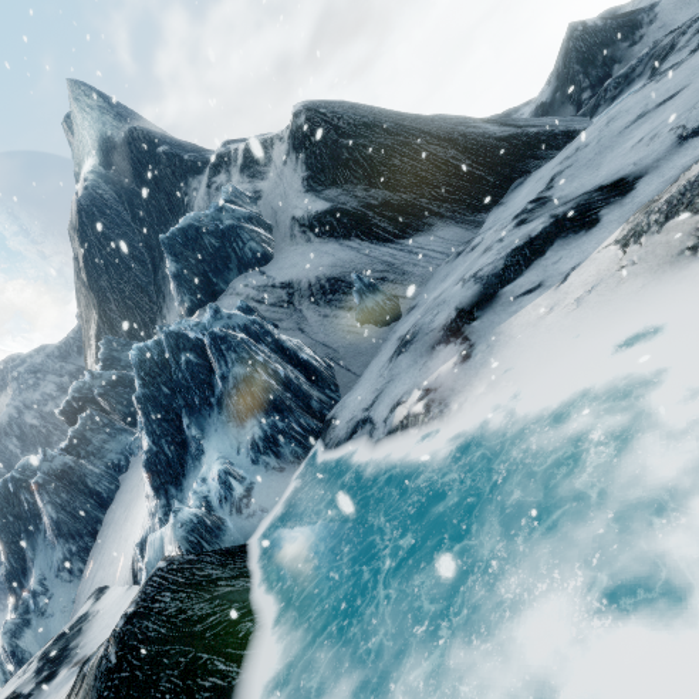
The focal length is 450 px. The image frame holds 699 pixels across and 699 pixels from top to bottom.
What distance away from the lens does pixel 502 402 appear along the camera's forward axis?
6.27m

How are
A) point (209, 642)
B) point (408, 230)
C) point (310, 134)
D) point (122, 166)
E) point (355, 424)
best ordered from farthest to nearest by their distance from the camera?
point (122, 166) > point (310, 134) > point (408, 230) > point (355, 424) > point (209, 642)

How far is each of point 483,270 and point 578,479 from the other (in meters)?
6.80

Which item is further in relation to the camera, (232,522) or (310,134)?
(310,134)

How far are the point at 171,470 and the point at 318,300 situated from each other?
323 inches

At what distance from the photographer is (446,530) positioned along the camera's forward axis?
517 centimetres

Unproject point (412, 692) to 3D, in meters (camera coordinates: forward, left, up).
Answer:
(3.64, -0.54, -2.93)

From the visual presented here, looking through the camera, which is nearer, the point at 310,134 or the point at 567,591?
the point at 567,591

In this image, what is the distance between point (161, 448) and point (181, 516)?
4.51 metres

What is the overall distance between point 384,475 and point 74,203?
46548 millimetres

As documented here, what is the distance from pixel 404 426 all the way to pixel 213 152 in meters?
33.0

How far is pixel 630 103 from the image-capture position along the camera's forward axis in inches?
584

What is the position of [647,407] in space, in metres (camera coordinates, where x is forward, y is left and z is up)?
(4.35, -2.79, -0.56)

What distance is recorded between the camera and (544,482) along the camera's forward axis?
4.62m

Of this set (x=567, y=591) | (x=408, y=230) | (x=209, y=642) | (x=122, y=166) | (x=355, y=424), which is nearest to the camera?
(x=567, y=591)

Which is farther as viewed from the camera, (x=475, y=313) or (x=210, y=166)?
(x=210, y=166)

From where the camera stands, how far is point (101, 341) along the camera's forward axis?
1286 inches

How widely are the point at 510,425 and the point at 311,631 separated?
3619 millimetres

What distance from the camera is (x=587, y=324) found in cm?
619

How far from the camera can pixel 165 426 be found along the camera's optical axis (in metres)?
14.3

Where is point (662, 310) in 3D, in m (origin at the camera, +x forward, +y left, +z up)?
(5.25, -3.46, 0.41)

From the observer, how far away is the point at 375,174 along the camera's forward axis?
21.2m

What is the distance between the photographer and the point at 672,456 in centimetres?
372
